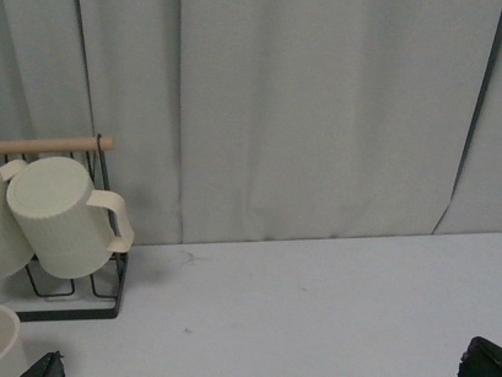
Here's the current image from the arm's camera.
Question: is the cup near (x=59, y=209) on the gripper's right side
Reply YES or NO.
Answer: NO

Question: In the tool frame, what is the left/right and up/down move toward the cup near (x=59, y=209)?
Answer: left by 13.3 centimetres / down by 11.5 centimetres

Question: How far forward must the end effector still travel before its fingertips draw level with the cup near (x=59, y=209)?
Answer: about 30.5 centimetres

